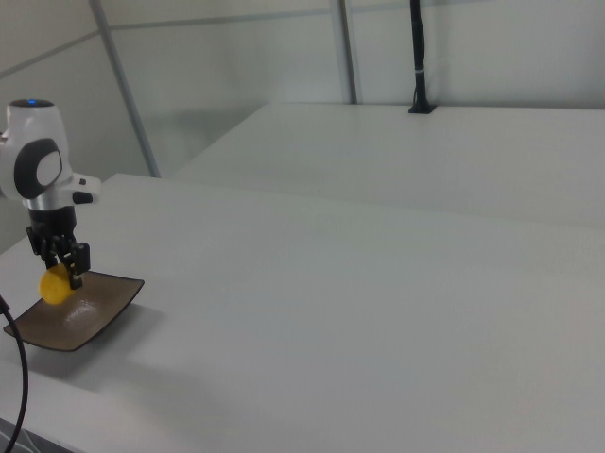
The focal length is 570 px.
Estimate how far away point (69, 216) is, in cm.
102.3
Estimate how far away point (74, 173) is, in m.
1.031
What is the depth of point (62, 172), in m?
0.976
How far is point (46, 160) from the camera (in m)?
0.889
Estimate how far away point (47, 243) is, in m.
1.058
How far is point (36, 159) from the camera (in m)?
0.866
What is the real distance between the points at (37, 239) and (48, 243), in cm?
4.6
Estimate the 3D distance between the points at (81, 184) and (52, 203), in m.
0.058
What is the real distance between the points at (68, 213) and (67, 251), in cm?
7.6
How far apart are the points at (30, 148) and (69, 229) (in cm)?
20.5
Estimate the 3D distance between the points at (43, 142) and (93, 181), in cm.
14.1
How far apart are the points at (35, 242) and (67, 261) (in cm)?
8.9
